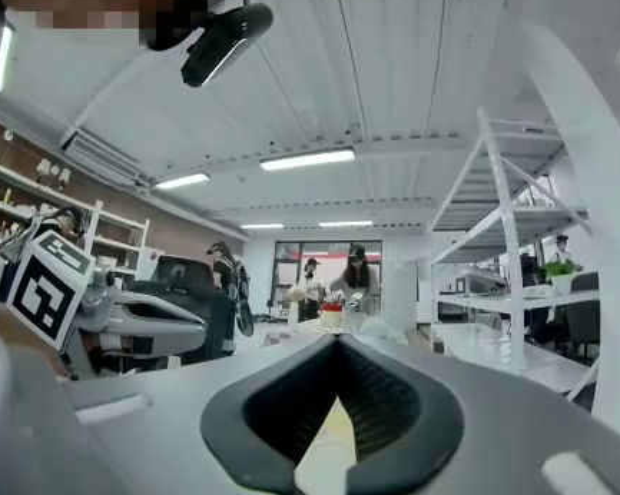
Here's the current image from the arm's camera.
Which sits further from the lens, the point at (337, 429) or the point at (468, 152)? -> the point at (468, 152)
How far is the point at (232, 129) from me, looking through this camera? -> about 2.50 m
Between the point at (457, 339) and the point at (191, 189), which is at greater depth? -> the point at (191, 189)
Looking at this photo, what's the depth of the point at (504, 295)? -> about 1.32 m
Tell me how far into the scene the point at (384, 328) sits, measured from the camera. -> about 0.52 m
